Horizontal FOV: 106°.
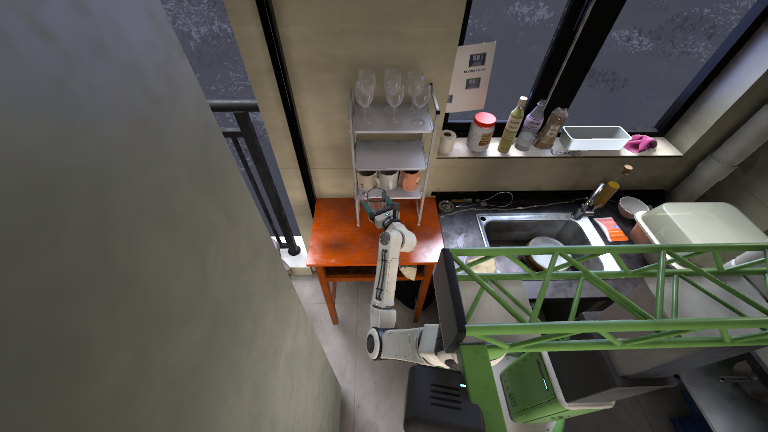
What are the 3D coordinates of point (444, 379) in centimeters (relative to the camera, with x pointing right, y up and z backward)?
(8.3, -22.3, -40.2)

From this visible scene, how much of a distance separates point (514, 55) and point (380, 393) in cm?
1231.6

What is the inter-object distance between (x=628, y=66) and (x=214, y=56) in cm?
1411.1

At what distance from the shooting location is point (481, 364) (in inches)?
16.07

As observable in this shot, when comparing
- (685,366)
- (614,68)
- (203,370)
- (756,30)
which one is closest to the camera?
(203,370)

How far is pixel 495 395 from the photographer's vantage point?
0.384m

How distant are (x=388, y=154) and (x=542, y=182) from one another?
872 millimetres

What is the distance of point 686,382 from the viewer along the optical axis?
1.376m

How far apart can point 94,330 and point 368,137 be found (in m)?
1.176

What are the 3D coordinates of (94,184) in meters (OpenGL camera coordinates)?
(-0.207, 0.022, -0.210)

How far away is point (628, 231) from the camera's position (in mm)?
1471

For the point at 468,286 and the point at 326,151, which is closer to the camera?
the point at 468,286

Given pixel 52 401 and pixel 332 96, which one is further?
pixel 332 96

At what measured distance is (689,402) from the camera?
1611mm

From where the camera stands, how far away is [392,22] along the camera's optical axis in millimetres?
961

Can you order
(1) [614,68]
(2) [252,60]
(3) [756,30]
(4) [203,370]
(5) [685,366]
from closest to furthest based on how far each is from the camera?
1. (4) [203,370]
2. (5) [685,366]
3. (2) [252,60]
4. (3) [756,30]
5. (1) [614,68]

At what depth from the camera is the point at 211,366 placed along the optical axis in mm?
356

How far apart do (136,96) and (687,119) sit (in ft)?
6.737

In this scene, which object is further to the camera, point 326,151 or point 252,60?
point 326,151

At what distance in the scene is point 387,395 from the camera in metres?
1.657

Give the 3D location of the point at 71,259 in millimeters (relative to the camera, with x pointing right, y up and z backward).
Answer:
(-205, -29, -193)

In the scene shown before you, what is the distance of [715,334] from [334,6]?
1.194 meters

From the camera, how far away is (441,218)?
1505 mm
